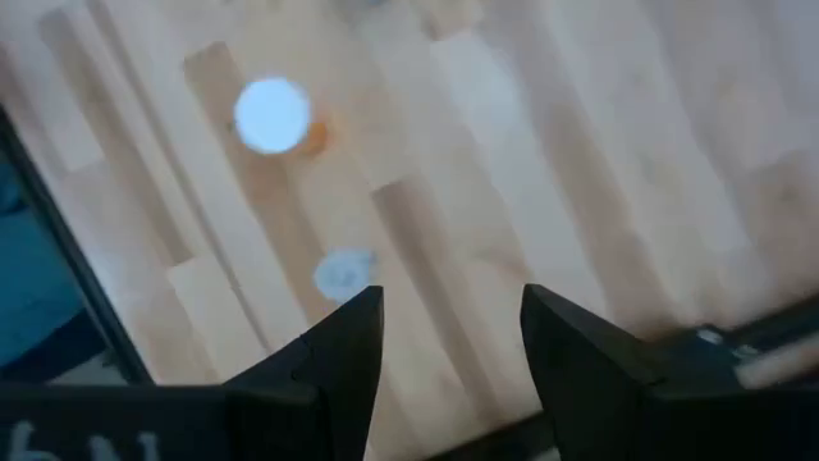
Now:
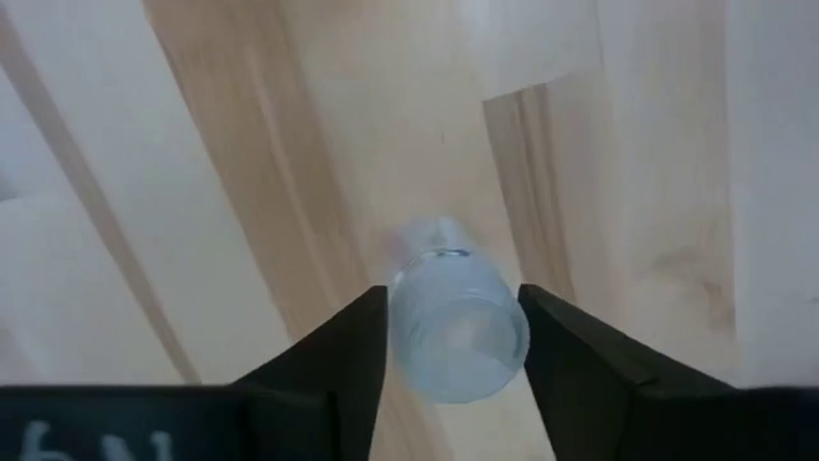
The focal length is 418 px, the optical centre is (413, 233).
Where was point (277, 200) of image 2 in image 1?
[300, 242]
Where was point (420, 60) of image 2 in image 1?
[351, 176]
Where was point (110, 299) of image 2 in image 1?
[237, 292]
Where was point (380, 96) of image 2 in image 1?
[337, 193]
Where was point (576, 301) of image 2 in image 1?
[451, 277]
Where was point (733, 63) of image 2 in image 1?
[498, 151]
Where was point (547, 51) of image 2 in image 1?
[405, 163]
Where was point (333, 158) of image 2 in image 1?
[321, 221]
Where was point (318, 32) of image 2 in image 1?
[309, 173]
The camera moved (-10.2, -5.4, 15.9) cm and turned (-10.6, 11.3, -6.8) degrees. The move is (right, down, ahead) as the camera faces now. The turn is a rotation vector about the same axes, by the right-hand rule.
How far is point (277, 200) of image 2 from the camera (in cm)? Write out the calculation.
Match in image 1: (300, 242)
Lens distortion: small
Corrected for the turn = (300, 242) rotated by (10.6, -11.3, 6.8) degrees = (207, 141)
Disparity in x = 207 − 277 = -70 px
Pixels from centre = 207 − 413 = -206 px
Depth = (focal length × move right − pixels from centre × move ahead) ÷ disparity = (418 × (-10.2) − (-206) × 15.9) ÷ (-70) = (-4263.6 − (-3275.4)) ÷ (-70) = -988.2 ÷ (-70) = 14.1 cm
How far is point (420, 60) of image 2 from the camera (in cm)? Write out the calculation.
Match in image 1: (351, 176)
Lens distortion: small
Corrected for the turn = (351, 176) rotated by (10.6, -11.3, 6.8) degrees = (271, 76)
Disparity in x = 271 − 420 = -149 px
Pixels from centre = 271 − 413 = -142 px
Depth = (focal length × move right − pixels from centre × move ahead) ÷ disparity = (418 × (-10.2) − (-142) × 15.9) ÷ (-149) = (-4263.6 − (-2257.8)) ÷ (-149) = -2005.8 ÷ (-149) = 13.5 cm
